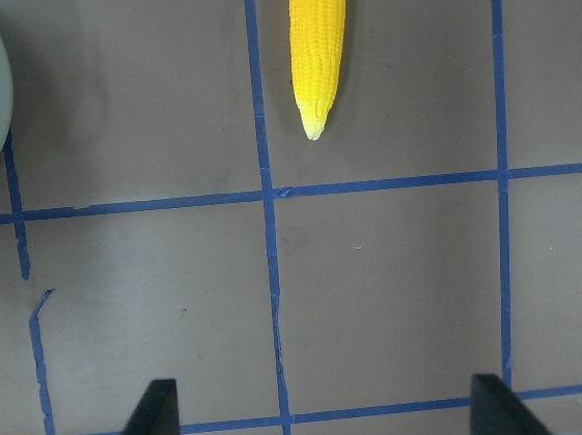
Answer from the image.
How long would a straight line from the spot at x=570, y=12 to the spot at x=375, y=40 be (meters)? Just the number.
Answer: 0.193
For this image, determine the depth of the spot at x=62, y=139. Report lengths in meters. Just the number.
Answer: 0.457
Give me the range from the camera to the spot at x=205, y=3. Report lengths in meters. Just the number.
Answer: 0.448
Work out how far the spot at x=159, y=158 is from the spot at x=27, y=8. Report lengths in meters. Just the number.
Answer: 0.181
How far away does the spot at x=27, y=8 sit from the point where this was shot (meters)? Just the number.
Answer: 0.439
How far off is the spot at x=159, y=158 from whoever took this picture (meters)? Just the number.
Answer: 0.465
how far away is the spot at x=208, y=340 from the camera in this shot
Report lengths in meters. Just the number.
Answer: 0.492
